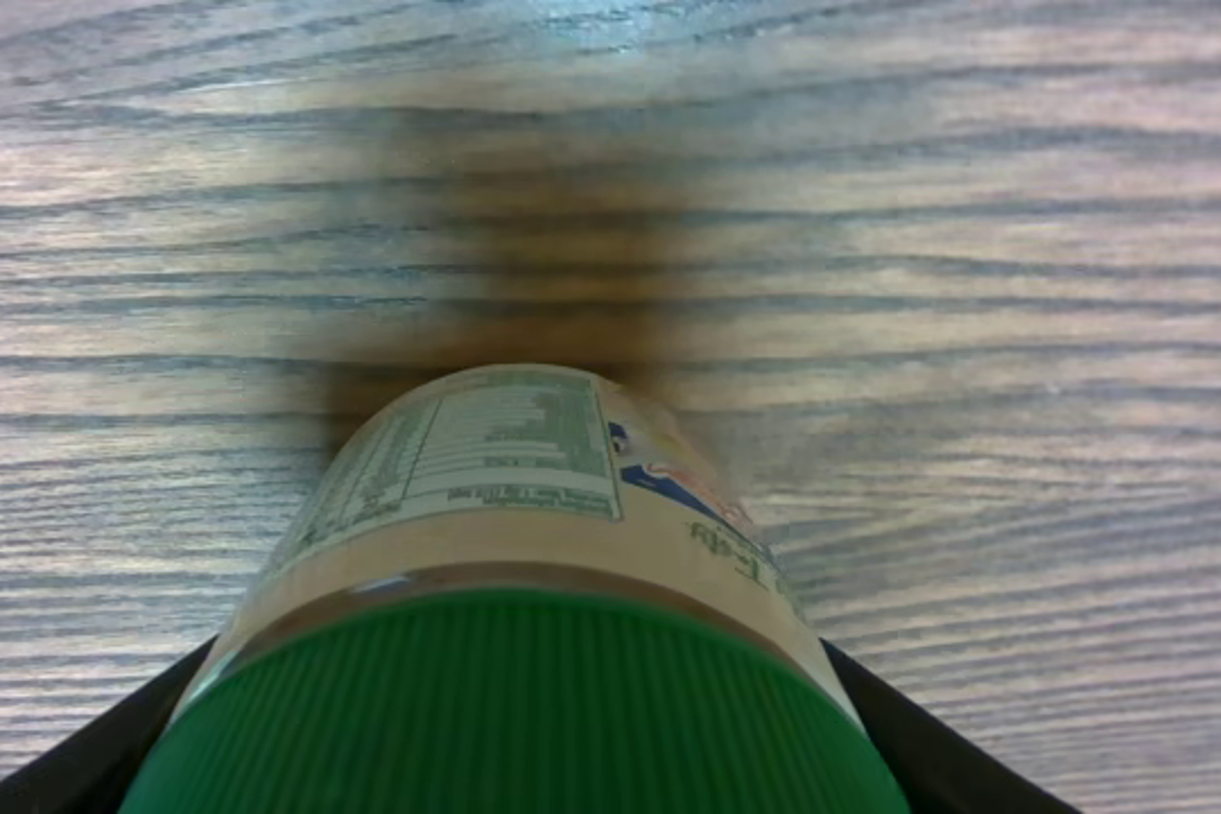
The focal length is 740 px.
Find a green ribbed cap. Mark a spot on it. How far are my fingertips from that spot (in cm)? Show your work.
Where the fingertips would meet: pixel (528, 673), depth ~ 9.5 cm
Green ribbed cap: pixel (514, 702), depth ~ 5.4 cm
Ahead = object depth - fingertip depth = 5.4 - 9.5 = -4.1 cm
Right of the fingertips ~ -0.1 cm
Down from the fingertips ~ -1.3 cm
Total distance = sqrt(ahead**2 + right**2 + down**2) = sqrt((-4.1)**2 + (-0.1)**2 + (-1.3)**2) = 4.3 cm
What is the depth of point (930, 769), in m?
0.061
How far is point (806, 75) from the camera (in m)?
0.097
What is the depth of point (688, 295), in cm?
10.7
